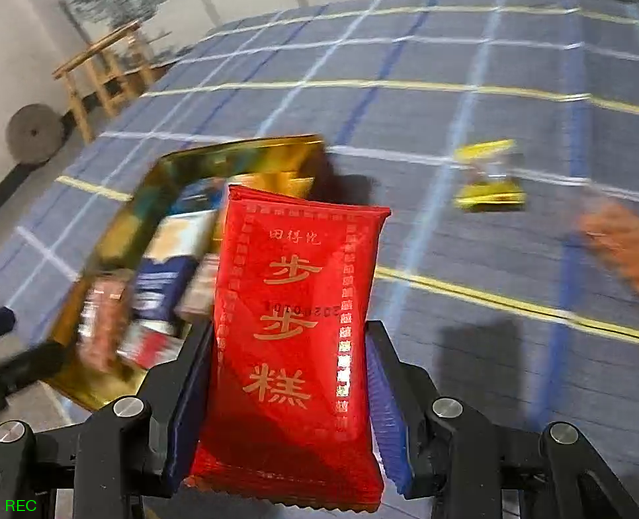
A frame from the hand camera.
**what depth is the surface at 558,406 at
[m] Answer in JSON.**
{"result_m": 0.18}

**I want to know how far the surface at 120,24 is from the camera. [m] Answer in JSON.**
{"result_m": 1.64}

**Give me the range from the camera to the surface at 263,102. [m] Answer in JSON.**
{"result_m": 0.47}

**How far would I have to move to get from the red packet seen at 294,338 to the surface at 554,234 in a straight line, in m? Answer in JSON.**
{"result_m": 0.21}

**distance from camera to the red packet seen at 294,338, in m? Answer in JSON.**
{"result_m": 0.12}

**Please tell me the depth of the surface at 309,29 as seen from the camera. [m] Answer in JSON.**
{"result_m": 0.58}

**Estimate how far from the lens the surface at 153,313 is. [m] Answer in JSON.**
{"result_m": 0.29}

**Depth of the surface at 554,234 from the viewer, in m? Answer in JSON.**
{"result_m": 0.24}

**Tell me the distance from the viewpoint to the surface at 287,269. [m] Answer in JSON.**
{"result_m": 0.13}

